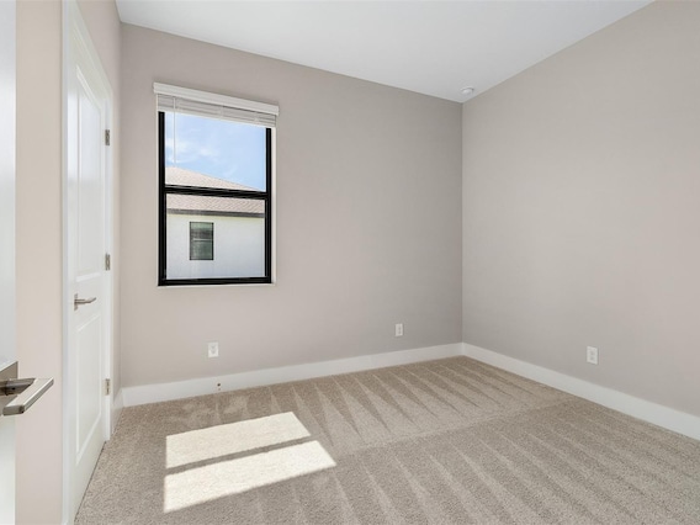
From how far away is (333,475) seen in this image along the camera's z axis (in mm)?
1920

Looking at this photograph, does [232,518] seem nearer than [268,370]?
Yes

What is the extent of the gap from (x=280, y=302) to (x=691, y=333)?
2946mm

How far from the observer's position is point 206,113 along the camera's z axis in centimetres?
295

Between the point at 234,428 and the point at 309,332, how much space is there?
1.11 m

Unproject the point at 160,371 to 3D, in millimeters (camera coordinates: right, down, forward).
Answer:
(-1458, 842, 2878)

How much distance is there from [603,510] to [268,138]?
3291 mm

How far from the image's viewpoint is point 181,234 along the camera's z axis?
9.72 feet

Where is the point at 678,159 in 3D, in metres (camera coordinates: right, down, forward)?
(2.13, -0.67, 2.33)

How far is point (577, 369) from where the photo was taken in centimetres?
295

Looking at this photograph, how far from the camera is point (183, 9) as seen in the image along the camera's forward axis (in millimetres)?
2574

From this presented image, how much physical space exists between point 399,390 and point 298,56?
296 centimetres

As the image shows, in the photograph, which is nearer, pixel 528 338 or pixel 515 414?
pixel 515 414

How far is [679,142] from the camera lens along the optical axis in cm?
232

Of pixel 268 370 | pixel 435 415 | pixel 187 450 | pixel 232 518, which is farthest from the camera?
pixel 268 370

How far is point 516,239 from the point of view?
3.47m

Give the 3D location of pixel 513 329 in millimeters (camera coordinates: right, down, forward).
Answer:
(1574, 645, 3502)

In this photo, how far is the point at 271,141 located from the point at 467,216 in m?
2.20

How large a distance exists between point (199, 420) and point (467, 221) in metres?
3.16

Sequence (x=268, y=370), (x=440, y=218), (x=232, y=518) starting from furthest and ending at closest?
1. (x=440, y=218)
2. (x=268, y=370)
3. (x=232, y=518)

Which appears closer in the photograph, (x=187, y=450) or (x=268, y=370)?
(x=187, y=450)

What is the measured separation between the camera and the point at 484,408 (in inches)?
107

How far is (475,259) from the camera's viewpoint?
155 inches
